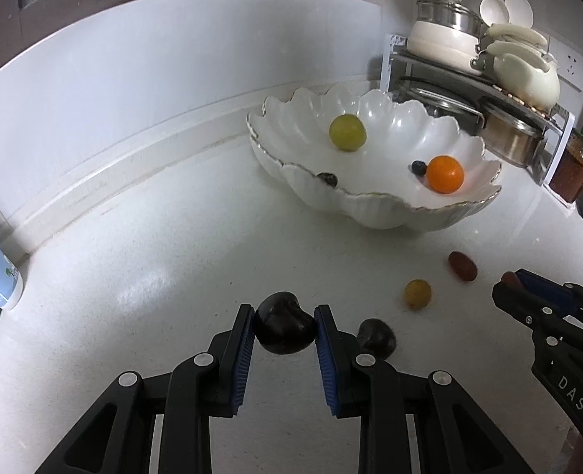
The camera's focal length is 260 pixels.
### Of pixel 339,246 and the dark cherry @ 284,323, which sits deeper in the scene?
pixel 339,246

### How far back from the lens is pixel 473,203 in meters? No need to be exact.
0.15

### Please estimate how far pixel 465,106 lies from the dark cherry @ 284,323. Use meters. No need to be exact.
0.52

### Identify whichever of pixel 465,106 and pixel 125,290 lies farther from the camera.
pixel 465,106

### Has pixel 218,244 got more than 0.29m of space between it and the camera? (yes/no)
No

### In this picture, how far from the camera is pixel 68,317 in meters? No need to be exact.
0.16

